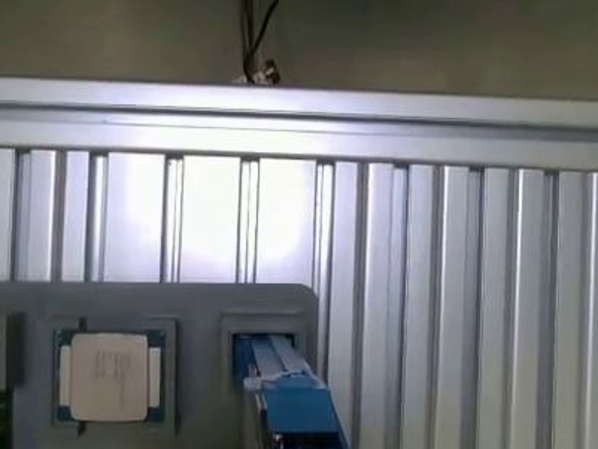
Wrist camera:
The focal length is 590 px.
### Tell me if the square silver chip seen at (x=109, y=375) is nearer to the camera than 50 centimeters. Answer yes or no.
Yes.

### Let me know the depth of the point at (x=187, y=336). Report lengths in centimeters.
About 29.1 centimeters.

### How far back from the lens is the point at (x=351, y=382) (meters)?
About 0.303 meters.

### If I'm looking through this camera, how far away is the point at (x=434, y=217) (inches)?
About 12.3 inches.

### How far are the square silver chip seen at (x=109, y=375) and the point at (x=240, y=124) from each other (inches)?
About 5.6 inches.

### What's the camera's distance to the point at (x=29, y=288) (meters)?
About 0.285 meters.

